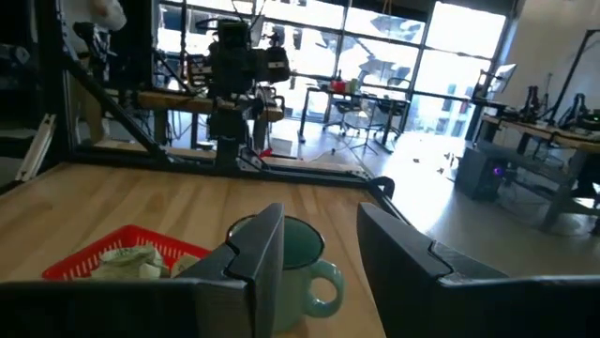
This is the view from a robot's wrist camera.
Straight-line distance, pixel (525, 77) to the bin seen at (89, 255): 4.67 metres.
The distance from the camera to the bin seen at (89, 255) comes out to 0.34 metres.
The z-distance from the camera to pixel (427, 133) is 4.60 metres.
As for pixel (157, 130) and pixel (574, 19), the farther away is pixel (574, 19).
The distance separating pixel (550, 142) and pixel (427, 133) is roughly 1.89 metres.
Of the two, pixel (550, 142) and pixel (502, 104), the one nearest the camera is pixel (550, 142).
